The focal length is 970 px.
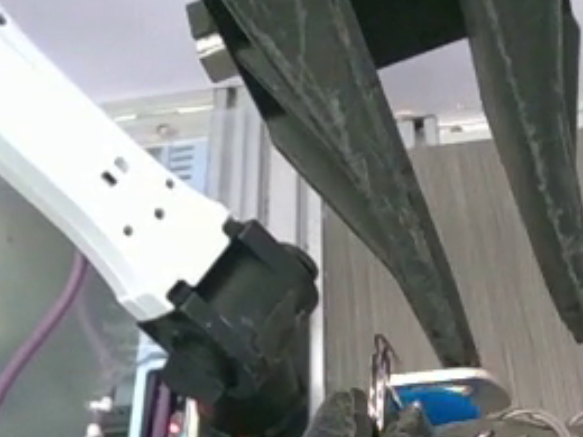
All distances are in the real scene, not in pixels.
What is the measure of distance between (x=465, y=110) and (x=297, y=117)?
0.65m

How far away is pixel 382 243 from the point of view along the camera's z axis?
164 millimetres

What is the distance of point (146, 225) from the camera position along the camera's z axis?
492 mm

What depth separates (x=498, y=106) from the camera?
15.8cm

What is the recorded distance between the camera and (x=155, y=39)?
0.81m

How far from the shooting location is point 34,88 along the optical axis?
0.48 metres

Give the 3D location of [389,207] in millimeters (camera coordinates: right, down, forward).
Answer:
(16, -2, 159)

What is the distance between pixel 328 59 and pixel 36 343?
1.871 feet

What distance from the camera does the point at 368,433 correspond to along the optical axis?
127 mm

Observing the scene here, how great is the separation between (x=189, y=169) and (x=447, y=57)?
22.5cm

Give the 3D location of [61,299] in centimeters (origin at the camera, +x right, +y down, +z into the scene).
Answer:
(-16.2, 5.9, 71.2)

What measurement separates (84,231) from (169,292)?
0.05m

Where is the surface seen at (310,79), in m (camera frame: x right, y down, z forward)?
(0.004, -0.022, 0.157)

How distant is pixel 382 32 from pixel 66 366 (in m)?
0.52

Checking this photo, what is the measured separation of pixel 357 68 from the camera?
0.16 meters

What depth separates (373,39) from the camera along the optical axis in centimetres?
20.0

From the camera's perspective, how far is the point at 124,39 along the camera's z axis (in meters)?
0.81
